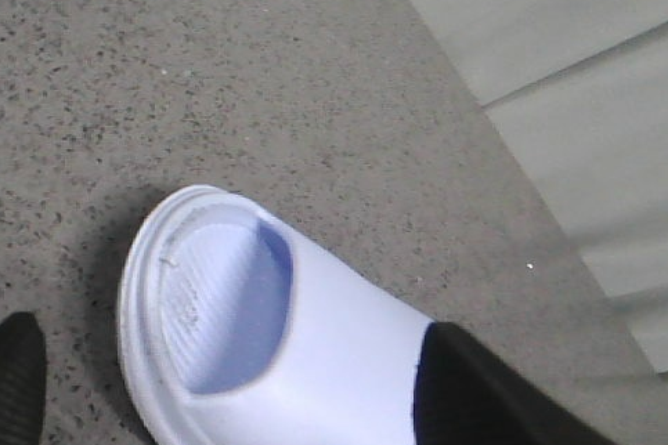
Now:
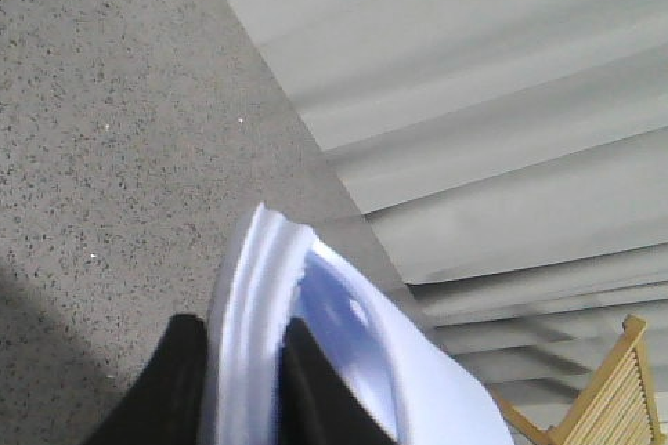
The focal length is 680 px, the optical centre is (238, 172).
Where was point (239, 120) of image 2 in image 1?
[530, 266]
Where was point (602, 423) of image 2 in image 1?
out of view
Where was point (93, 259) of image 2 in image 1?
hidden
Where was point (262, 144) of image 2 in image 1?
[552, 292]
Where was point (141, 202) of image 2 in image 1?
hidden
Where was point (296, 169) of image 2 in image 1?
[587, 319]
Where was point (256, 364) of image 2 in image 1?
moved
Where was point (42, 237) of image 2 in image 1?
hidden
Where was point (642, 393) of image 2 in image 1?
out of view
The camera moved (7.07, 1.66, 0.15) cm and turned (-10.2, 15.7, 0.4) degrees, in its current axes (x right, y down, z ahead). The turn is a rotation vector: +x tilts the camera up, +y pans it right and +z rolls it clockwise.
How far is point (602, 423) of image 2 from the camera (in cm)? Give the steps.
Match in image 1: out of view, so can't triangulate
Depth: about 93.2 cm
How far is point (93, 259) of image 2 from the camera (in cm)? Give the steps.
Match in image 1: hidden, so can't triangulate
Depth: about 35.9 cm
